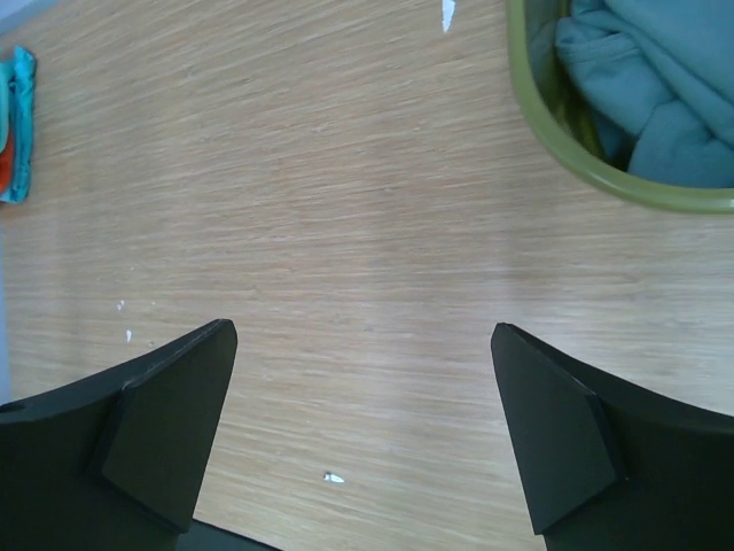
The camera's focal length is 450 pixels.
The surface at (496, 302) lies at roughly 14.1 in from the camera.
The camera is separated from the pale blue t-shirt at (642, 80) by 9.6 in.
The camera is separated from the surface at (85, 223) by 24.9 in.
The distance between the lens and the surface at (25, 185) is 27.4 in.
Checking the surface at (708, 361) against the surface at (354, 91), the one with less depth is the surface at (708, 361).
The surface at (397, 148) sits 15.5 in from the camera.
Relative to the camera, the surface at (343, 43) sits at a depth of 16.3 in.
